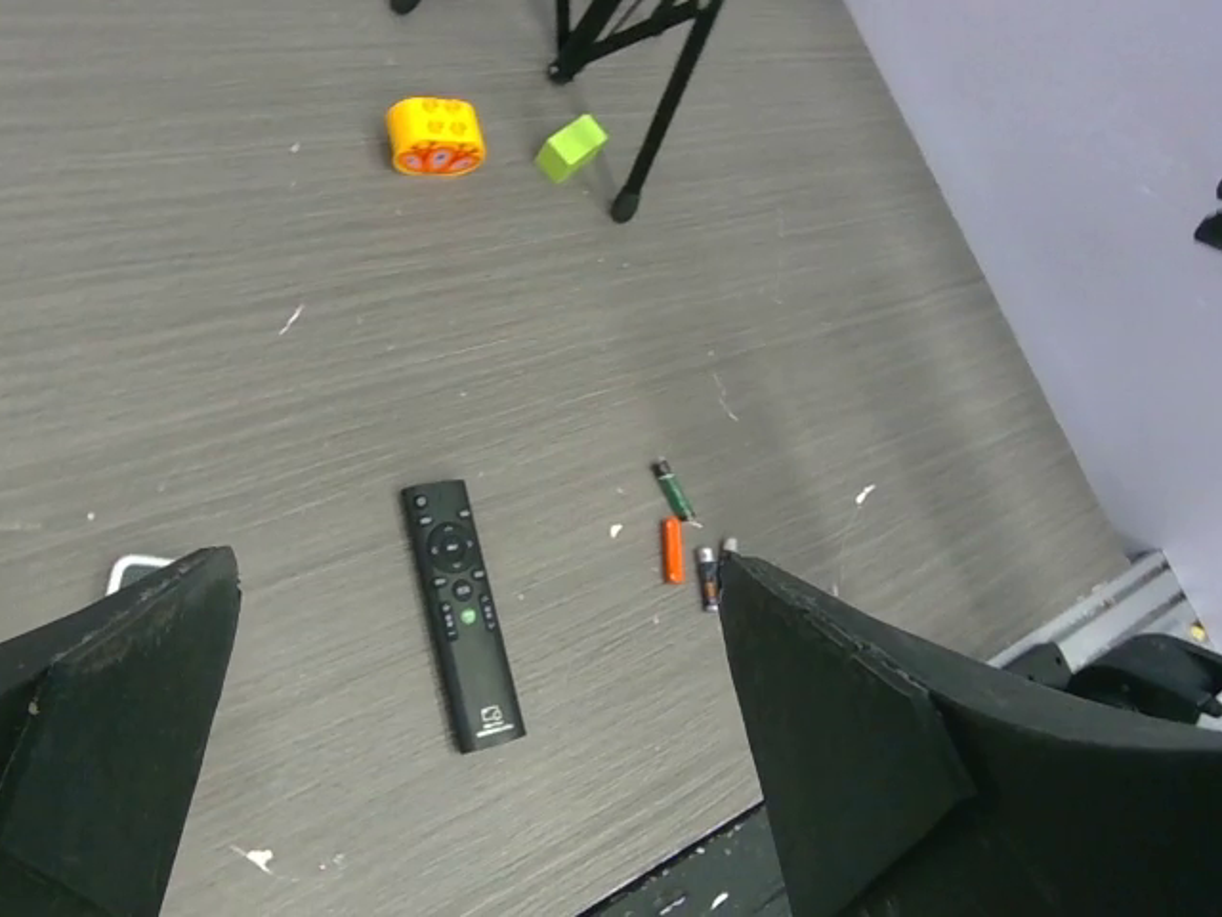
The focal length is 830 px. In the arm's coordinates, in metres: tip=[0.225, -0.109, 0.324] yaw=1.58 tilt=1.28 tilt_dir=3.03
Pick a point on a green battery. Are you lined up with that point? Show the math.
Green battery: pixel (661, 467)
Where the gripper would land if it went straight down: (250, 708)
Gap right in the picture: about 0.255 m
Gap up in the picture: about 0.166 m
Picture right, in the arm's axes = (cos(yaw), sin(yaw)) = (cos(1.58), sin(1.58)) = (-0.009, 1.000)
Picture up, in the arm's axes = (-sin(yaw), cos(yaw)) = (-1.000, -0.009)
Move = gap right * picture right + gap up * picture up = 0.255 * (-0.009, 1.000) + 0.166 * (-1.000, -0.009) = (-0.168, 0.254) m
Goal = tip + move = (0.225, -0.109) + (-0.168, 0.254) = (0.057, 0.145) m
Length of the move = sqrt((-0.168)^2 + 0.254^2) = 0.305 m
Lined up (within 0.02 m)? 0.305 >= 0.02, so no
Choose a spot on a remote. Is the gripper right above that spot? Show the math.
Remote: pixel (459, 606)
Where the gripper would land if it went straight down: (250, 708)
Gap right in the picture: about 0.108 m
Gap up in the picture: about 0.058 m
Picture right, in the arm's axes = (cos(yaw), sin(yaw)) = (cos(1.58), sin(1.58)) = (-0.009, 1.000)
Picture up, in the arm's axes = (-sin(yaw), cos(yaw)) = (-1.000, -0.009)
Move = gap right * picture right + gap up * picture up = 0.108 * (-0.009, 1.000) + 0.058 * (-1.000, -0.009) = (-0.059, 0.107) m
Goal = tip + move = (0.225, -0.109) + (-0.059, 0.107) = (0.166, -0.002) m
Length of the move = sqrt((-0.059)^2 + 0.107^2) = 0.122 m
Lined up (within 0.02 m)? 0.122 >= 0.02, so no
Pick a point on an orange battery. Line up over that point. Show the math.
Orange battery: pixel (673, 524)
Where the gripper would land if it went straight down: (250, 708)
Gap right in the picture: about 0.259 m
Gap up in the picture: about 0.126 m
Picture right, in the arm's axes = (cos(yaw), sin(yaw)) = (cos(1.58), sin(1.58)) = (-0.009, 1.000)
Picture up, in the arm's axes = (-sin(yaw), cos(yaw)) = (-1.000, -0.009)
Move = gap right * picture right + gap up * picture up = 0.259 * (-0.009, 1.000) + 0.126 * (-1.000, -0.009) = (-0.128, 0.258) m
Goal = tip + move = (0.225, -0.109) + (-0.128, 0.258) = (0.097, 0.149) m
Length of the move = sqrt((-0.128)^2 + 0.258^2) = 0.288 m
Already lined up (within 0.02 m)? 0.288 >= 0.02, so no
